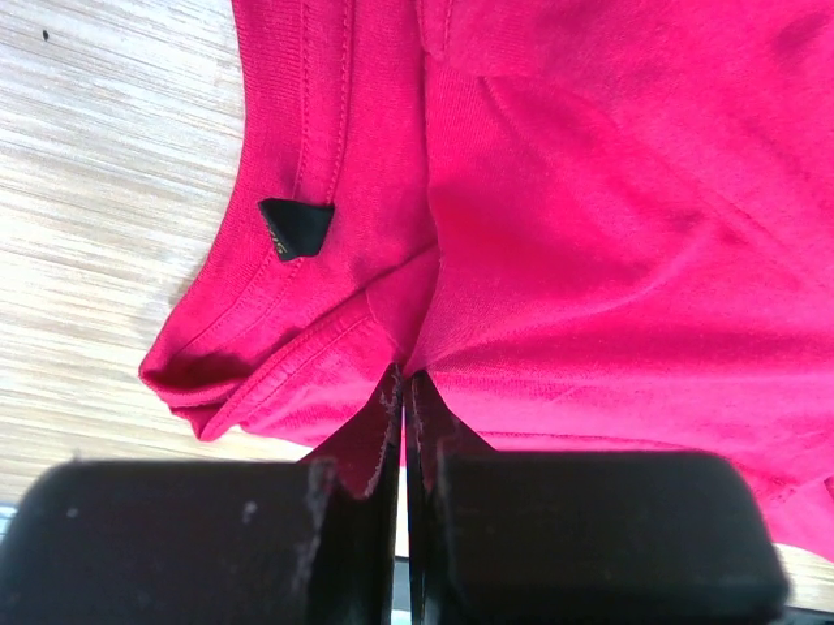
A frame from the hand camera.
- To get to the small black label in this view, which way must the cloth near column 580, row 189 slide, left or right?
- left
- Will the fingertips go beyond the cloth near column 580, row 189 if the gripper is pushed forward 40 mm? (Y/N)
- Y
